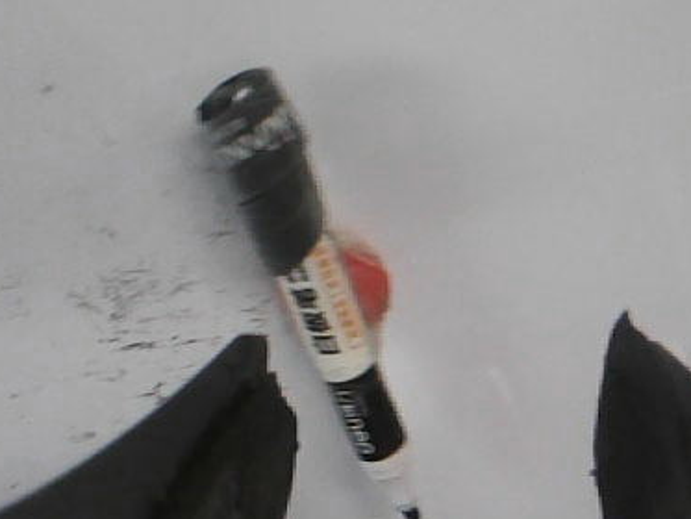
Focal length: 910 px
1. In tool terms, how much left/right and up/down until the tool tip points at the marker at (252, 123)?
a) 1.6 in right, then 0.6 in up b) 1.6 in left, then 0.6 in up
b
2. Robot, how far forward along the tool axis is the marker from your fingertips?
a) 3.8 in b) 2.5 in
a
